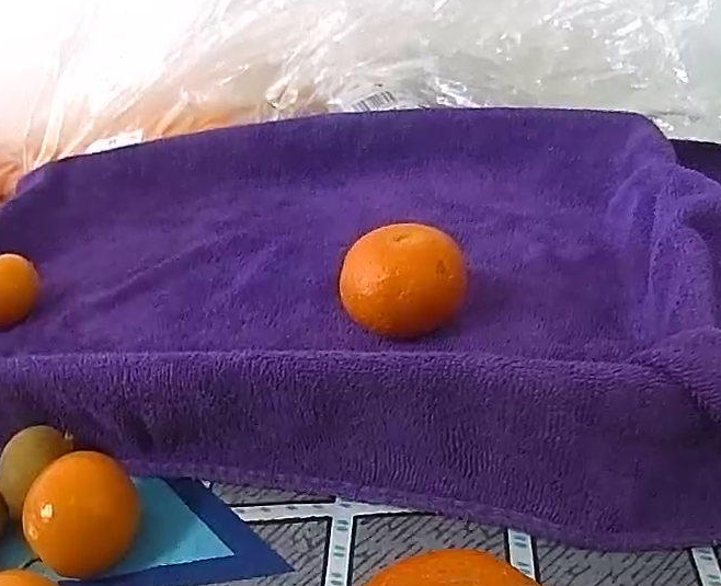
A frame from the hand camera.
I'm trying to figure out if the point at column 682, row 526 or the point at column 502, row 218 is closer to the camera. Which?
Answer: Going with the point at column 682, row 526.
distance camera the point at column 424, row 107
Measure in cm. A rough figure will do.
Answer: It's roughly 33cm from the lens.
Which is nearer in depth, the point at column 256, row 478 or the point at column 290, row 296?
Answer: I'd say the point at column 256, row 478.
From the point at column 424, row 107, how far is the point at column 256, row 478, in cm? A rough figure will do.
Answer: Just about 22cm.
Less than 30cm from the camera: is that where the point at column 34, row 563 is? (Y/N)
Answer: Y.
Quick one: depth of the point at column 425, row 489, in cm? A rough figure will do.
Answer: Depth: 15cm.
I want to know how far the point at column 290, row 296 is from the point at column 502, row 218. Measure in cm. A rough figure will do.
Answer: I get 9cm.
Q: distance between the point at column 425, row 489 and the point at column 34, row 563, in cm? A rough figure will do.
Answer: Approximately 11cm.
